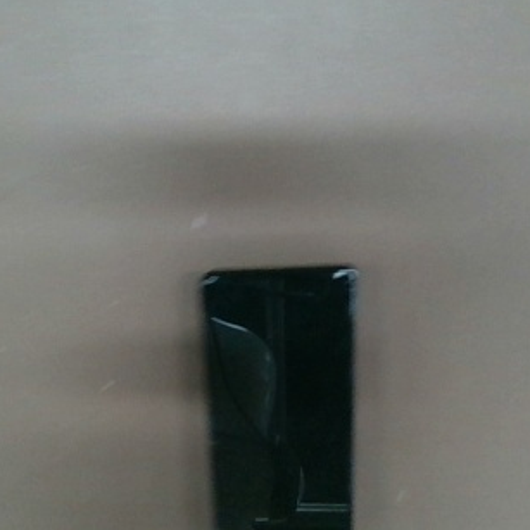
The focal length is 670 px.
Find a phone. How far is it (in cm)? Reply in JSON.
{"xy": [280, 432], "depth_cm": 32.1}
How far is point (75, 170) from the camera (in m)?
0.293
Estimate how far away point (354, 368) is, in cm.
32.5
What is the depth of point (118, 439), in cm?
33.5
